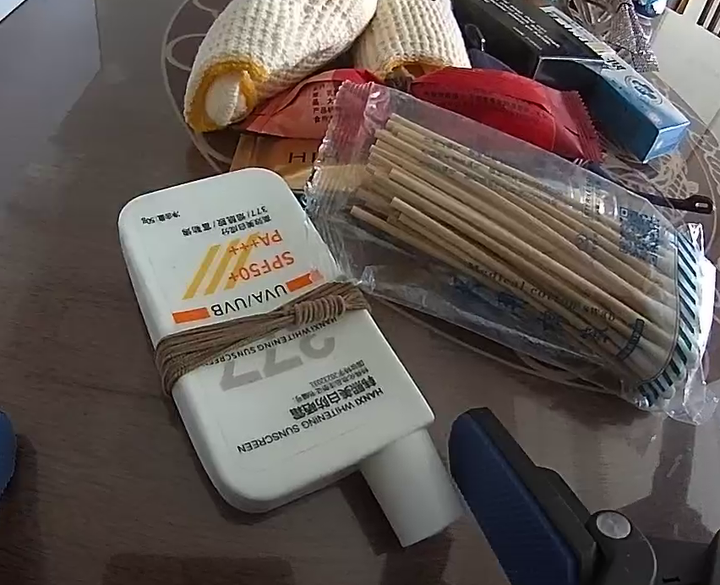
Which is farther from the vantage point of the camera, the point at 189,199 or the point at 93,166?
the point at 93,166

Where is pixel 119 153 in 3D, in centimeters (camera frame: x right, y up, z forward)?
(-7.9, 4.7, 15.6)

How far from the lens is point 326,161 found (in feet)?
0.473

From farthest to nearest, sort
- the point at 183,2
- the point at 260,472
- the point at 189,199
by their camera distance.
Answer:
the point at 183,2 > the point at 189,199 > the point at 260,472

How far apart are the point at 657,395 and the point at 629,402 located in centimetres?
1.2

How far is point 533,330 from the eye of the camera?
14.3 cm

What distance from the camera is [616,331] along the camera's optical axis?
136mm

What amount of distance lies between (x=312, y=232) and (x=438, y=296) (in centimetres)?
4.0

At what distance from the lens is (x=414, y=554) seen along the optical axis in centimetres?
11.2

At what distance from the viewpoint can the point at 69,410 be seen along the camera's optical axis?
107 mm

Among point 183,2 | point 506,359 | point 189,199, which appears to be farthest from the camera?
point 183,2

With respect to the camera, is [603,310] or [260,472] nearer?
[260,472]

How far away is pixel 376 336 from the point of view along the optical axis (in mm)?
121

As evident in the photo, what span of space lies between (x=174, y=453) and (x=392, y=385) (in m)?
0.052

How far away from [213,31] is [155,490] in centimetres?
13.7

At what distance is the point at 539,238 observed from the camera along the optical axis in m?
0.138

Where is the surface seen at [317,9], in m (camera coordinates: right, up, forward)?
(-0.010, 0.096, 0.160)

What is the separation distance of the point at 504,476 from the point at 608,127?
0.221 metres

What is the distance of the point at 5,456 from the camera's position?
8.9 centimetres

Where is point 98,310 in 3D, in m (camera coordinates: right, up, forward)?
(-0.068, -0.005, 0.124)

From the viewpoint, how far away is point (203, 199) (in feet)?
0.427

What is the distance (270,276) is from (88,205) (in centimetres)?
6.7

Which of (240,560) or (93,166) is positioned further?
(93,166)
